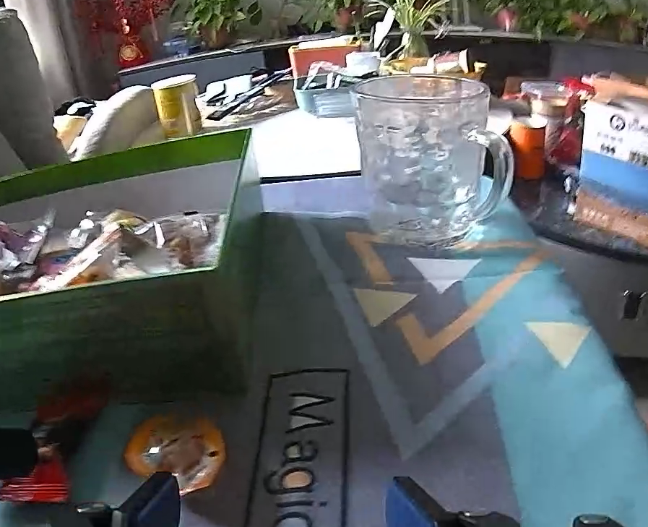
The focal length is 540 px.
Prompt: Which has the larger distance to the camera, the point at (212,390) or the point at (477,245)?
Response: The point at (477,245).

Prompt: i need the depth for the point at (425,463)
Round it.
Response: 8 in.

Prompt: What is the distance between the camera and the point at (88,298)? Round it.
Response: 8 in.

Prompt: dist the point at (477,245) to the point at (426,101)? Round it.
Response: 4 in.

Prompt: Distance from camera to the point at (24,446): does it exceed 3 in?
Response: Yes.

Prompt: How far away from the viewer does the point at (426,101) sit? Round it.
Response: 11 in.

